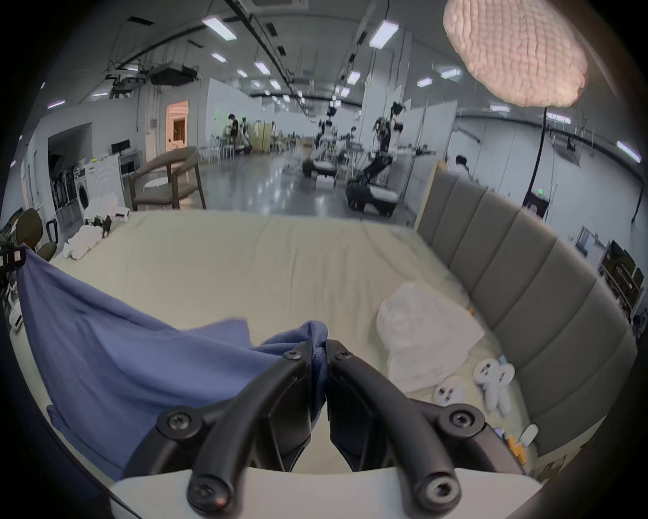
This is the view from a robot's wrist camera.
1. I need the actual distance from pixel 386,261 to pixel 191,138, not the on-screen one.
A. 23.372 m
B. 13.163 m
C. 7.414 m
C
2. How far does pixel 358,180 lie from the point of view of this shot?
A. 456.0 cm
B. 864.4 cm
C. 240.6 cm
C
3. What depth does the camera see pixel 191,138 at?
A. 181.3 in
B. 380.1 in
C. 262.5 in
A
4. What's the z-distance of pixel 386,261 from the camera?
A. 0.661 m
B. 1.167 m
A
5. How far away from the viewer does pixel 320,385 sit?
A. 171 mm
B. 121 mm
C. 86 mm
C
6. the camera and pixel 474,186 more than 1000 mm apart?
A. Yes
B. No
B
